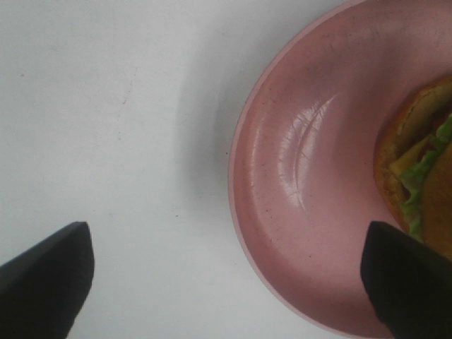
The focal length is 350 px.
| the pink plate @ (x=305, y=199) camera distance | 228 mm |
| end effector lateral offset to the pink plate @ (x=305, y=199) | Right: 53 mm |
